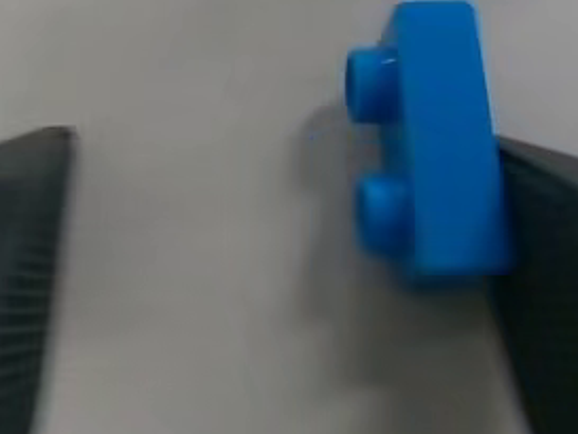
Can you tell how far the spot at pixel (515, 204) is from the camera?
Around 9.9 cm.

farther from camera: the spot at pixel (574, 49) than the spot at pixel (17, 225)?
Yes.

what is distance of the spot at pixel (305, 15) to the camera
Around 11.1 cm.

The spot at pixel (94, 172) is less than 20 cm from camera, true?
Yes.

